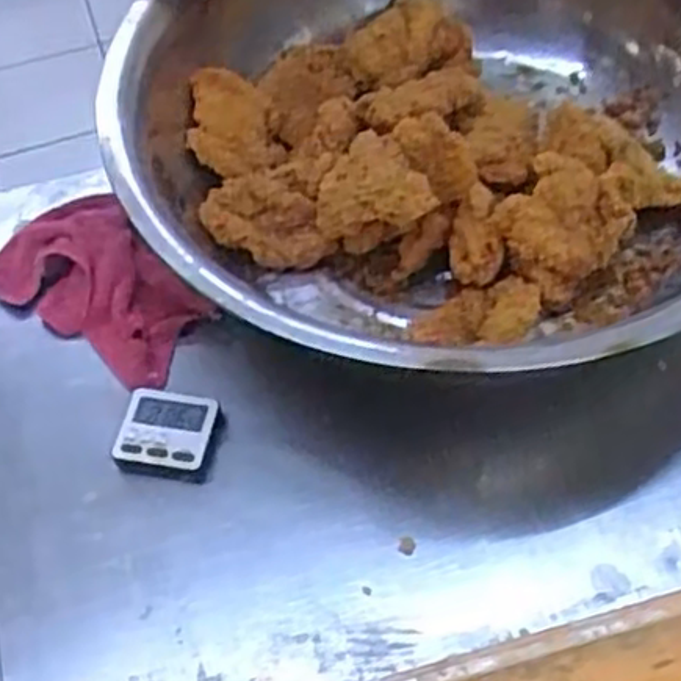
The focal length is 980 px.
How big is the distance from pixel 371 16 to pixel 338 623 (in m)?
0.597

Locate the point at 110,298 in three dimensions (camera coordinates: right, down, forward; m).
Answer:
(-0.199, -0.036, 0.847)

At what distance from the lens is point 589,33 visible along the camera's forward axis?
91.7 centimetres

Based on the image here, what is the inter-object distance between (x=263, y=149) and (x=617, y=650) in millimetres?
574

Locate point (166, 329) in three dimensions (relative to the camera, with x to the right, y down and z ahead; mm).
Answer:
(-147, -9, 829)

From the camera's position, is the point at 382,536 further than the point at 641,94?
No

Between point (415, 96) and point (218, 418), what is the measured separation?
35.9 centimetres

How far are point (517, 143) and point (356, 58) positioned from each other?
0.597ft

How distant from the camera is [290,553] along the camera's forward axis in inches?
27.87

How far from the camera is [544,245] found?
2.571 ft

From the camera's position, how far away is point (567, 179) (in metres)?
0.791

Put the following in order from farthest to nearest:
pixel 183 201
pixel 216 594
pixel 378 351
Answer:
pixel 183 201
pixel 216 594
pixel 378 351

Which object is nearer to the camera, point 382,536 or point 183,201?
point 382,536

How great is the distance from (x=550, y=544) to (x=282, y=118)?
47.3cm

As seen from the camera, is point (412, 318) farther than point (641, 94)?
No

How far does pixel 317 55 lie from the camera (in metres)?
0.962

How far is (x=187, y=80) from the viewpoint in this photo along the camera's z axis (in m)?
0.902

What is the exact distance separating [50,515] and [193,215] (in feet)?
0.945

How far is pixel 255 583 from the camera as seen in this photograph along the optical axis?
2.275 ft

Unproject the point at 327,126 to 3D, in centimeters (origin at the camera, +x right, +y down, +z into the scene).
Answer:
(-1.1, -19.2, 89.0)

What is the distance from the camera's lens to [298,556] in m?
0.706

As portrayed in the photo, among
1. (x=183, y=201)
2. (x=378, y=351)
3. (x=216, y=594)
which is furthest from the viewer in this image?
(x=183, y=201)

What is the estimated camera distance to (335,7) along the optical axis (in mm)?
970
